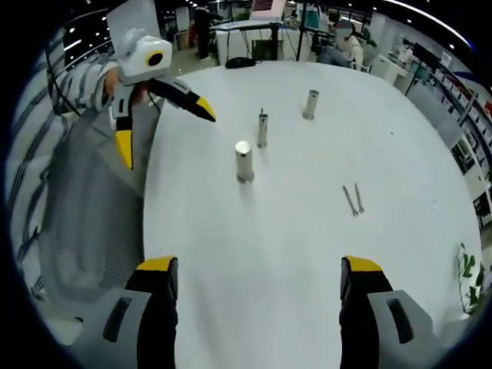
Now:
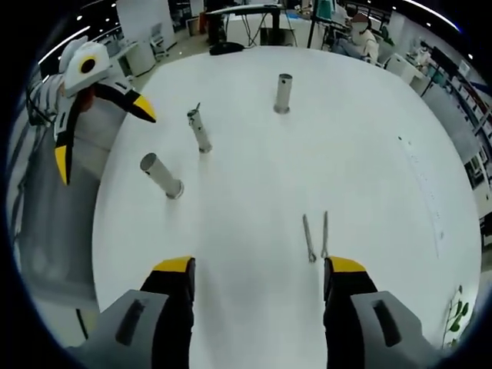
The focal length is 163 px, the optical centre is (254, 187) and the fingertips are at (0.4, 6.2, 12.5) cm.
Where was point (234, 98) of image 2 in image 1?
[269, 107]
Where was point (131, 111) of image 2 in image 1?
[191, 110]
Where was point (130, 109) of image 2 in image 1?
[189, 108]
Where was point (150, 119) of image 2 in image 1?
[210, 119]
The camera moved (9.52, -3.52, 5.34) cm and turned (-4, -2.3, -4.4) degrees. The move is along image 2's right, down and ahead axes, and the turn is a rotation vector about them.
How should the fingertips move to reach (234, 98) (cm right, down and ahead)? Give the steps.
In image 1: (269, 107)
Lens distortion: too large to triangulate
Estimated depth ≈ 25.9 cm
Right of the camera ≈ -3.5 cm
Down from the camera ≈ -15.9 cm
From the fingertips = (right, down, depth) - fingertips = (-3.5, -15.9, 25.9) - (0.4, 6.2, 12.5) = (-3.9, -22.1, 13.4) cm
Would the fingertips close on that exact spot? no
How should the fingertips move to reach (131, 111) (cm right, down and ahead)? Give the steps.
In image 1: (191, 110)
Lens distortion: too large to triangulate
Estimated depth ≈ 16.7 cm
Right of the camera ≈ -17.7 cm
Down from the camera ≈ -11.0 cm
From the fingertips = (right, down, depth) - fingertips = (-17.7, -11.0, 16.7) - (0.4, 6.2, 12.5) = (-18.1, -17.2, 4.2) cm
Would the fingertips close on that exact spot? no
